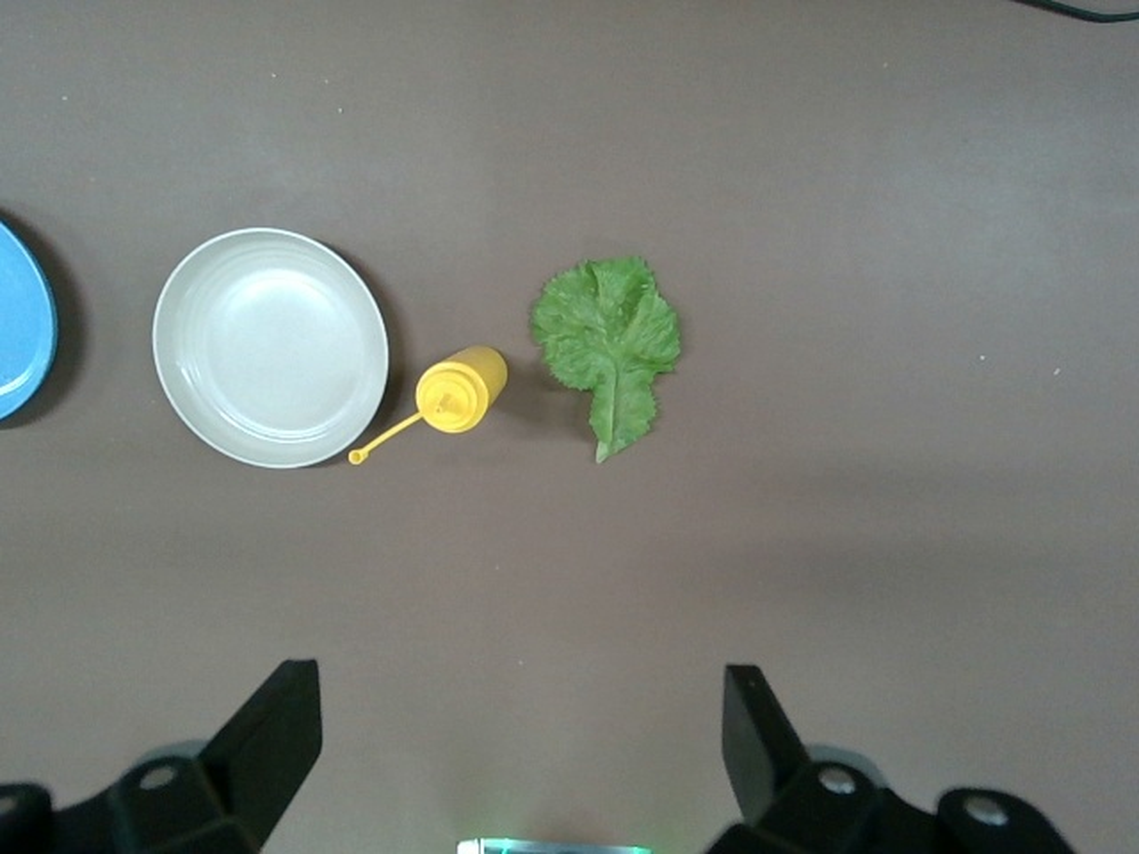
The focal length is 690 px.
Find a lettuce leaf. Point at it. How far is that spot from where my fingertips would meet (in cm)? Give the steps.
Where the fingertips would meet: pixel (528, 680), depth: about 16.4 cm
Lettuce leaf: pixel (602, 324), depth: about 56.3 cm
Ahead = object depth - fingertip depth = 56.3 - 16.4 = 39.9 cm
Right of the fingertips: about 3.4 cm
Down from the fingertips: about -14.6 cm
Total distance = sqrt(ahead^2 + right^2 + down^2) = sqrt(39.9^2 + 3.4^2 + (-14.6)^2) = 42.6 cm
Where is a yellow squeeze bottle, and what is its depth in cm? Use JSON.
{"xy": [456, 390], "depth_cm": 43.6}
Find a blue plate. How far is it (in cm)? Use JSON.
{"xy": [25, 294], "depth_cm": 57.1}
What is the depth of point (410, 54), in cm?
53.7
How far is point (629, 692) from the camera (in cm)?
64.4
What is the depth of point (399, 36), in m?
0.535
